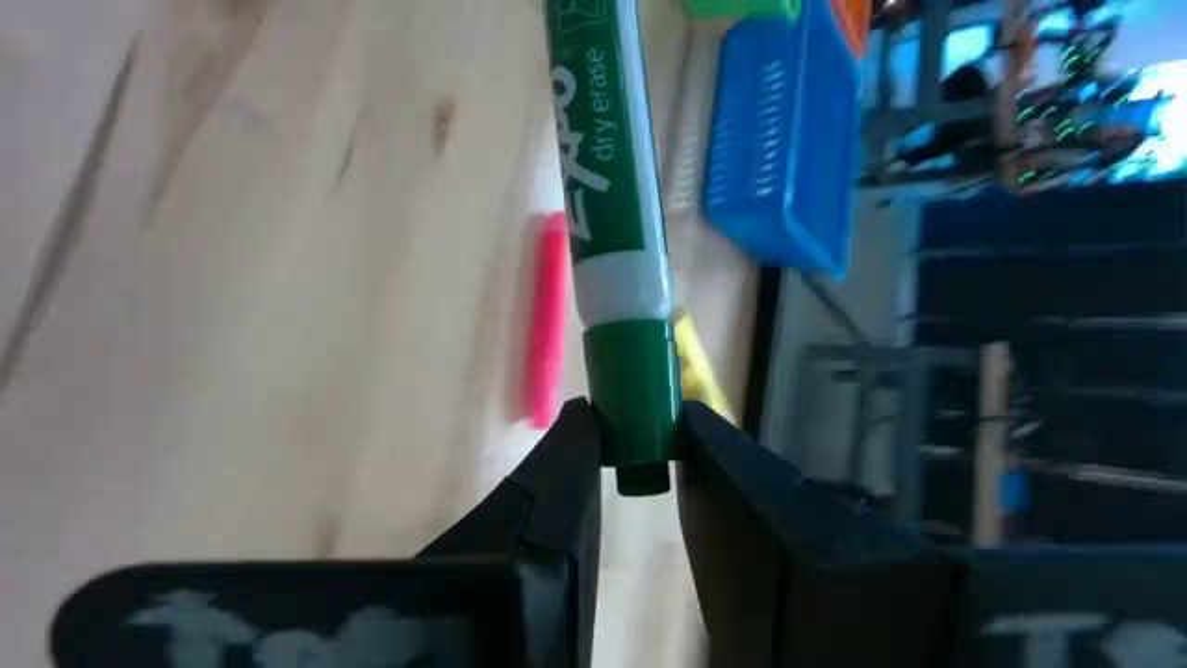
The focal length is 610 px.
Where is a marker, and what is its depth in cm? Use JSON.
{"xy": [603, 179], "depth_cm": 10.2}
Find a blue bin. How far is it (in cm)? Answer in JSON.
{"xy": [789, 130], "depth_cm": 32.2}
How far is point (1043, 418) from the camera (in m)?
3.58
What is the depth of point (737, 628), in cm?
7.5
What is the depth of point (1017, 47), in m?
2.64
